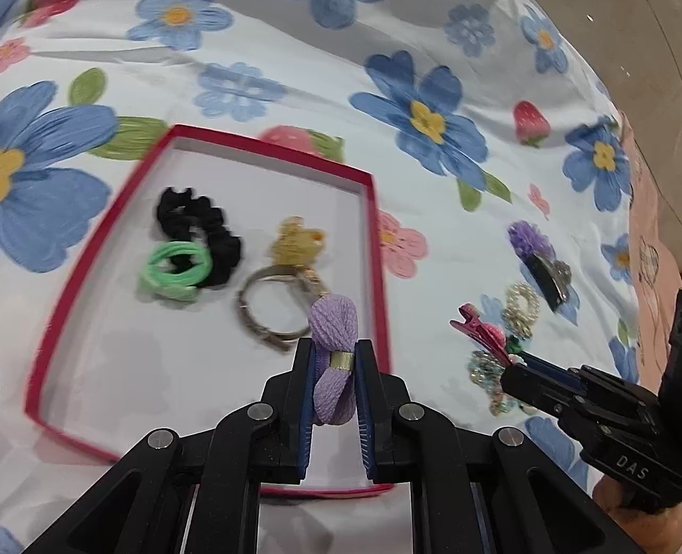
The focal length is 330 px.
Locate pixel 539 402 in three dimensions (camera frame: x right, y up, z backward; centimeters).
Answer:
(11.2, -7.1, -15.0)

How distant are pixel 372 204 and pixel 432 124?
304 mm

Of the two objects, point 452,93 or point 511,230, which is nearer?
point 511,230

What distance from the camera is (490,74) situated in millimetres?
504

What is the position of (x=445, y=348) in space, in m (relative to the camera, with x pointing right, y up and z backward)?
(0.093, -0.064, -0.278)

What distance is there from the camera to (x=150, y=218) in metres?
0.23

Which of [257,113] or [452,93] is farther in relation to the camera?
[452,93]

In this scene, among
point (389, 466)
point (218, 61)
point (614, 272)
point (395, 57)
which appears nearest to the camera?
point (389, 466)

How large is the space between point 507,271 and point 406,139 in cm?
23.0

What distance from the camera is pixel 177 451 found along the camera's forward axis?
0.07 meters

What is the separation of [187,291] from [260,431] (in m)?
0.15

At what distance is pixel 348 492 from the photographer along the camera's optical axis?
0.496 feet

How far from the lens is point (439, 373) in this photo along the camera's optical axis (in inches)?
10.22

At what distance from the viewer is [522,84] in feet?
1.71

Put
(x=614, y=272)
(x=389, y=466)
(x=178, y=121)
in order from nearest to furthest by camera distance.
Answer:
(x=389, y=466) < (x=178, y=121) < (x=614, y=272)

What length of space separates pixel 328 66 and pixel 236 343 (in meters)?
0.42

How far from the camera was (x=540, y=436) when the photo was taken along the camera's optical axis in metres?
0.23

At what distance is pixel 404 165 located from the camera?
1.297ft

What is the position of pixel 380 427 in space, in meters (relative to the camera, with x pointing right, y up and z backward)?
(0.010, -0.039, -0.078)

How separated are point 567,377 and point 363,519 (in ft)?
0.48

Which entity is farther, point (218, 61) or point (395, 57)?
point (395, 57)

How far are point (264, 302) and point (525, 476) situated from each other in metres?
0.20

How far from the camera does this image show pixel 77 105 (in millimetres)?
227
